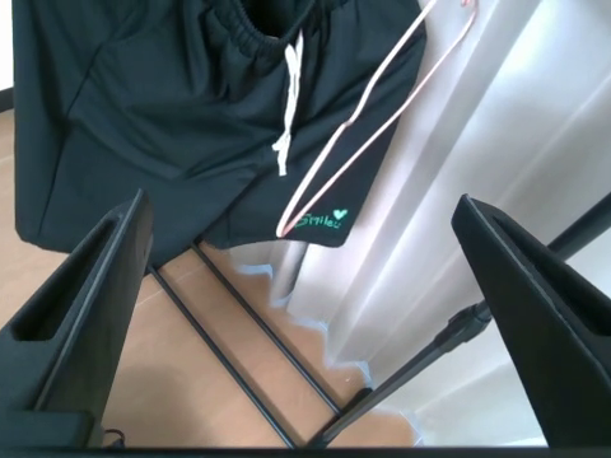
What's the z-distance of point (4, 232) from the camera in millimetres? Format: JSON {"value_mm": 1325}
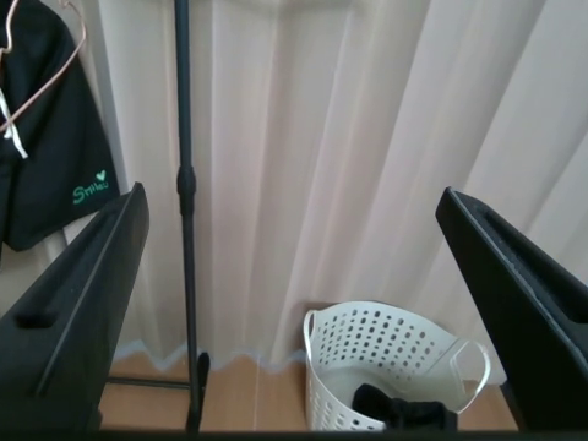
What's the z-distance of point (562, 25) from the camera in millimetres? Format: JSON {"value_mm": 704}
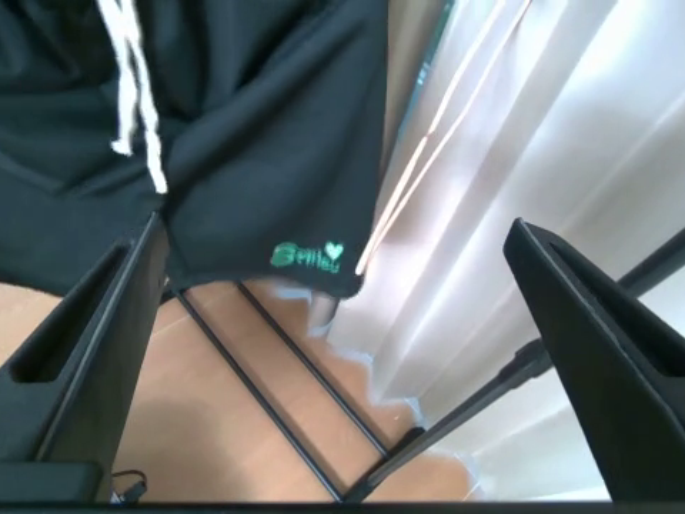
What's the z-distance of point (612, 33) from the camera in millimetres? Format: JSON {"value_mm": 466}
